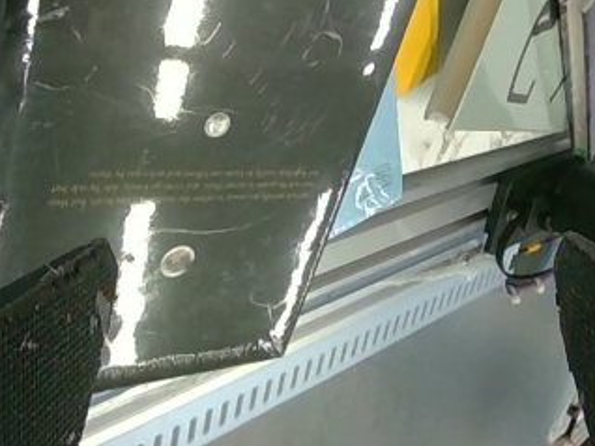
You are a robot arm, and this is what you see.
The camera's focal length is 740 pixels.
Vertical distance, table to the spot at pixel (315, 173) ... 5.0 centimetres
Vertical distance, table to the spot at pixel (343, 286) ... 0.0 centimetres
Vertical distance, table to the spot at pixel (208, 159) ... 4.3 centimetres
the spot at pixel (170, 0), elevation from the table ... 4.3 centimetres
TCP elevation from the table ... 14.8 centimetres
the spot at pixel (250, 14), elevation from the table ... 4.8 centimetres
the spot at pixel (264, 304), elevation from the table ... 4.3 centimetres
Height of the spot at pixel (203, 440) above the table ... 0.0 centimetres
